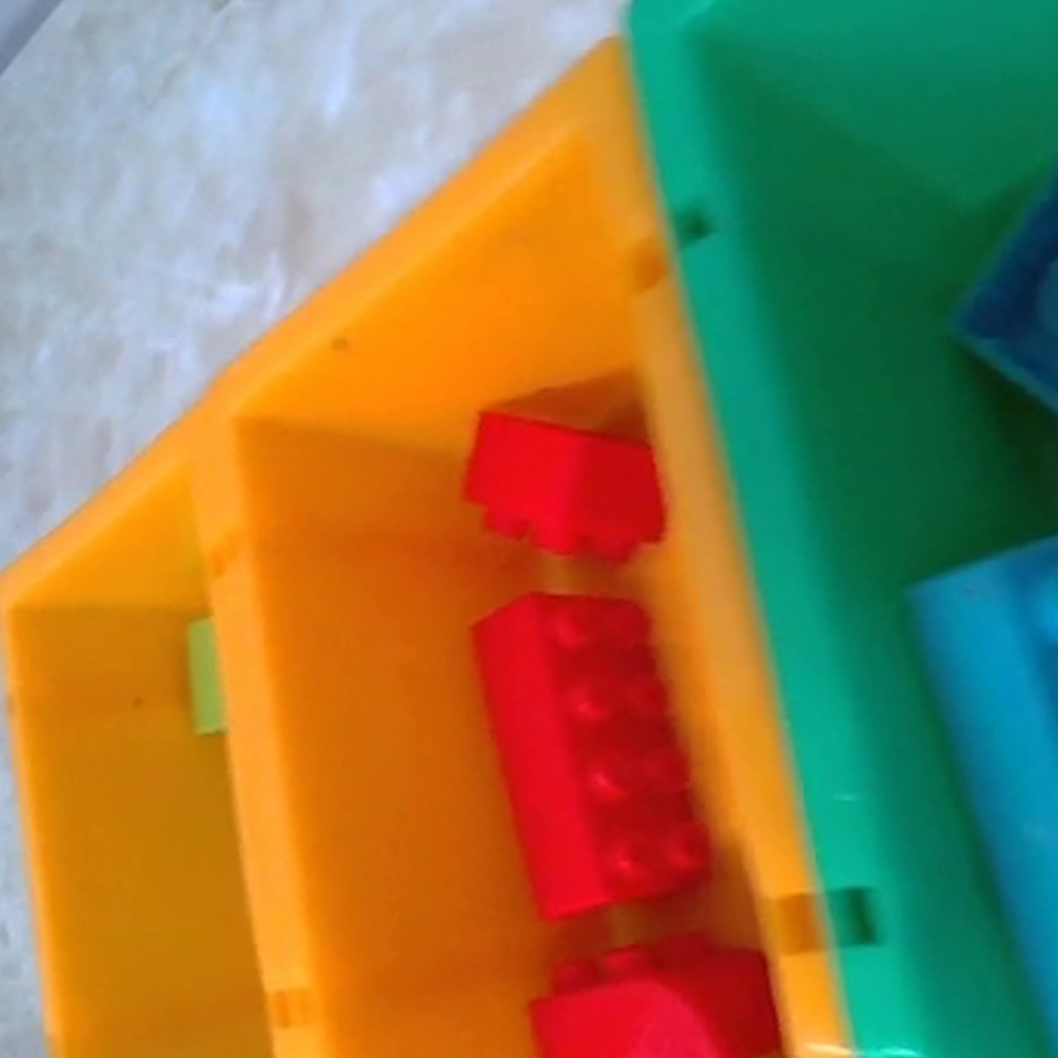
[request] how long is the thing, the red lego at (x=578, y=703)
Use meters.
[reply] 0.063 meters
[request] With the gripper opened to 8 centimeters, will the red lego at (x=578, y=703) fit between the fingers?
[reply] yes
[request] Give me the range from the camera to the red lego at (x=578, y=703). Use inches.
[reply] 9.4 inches
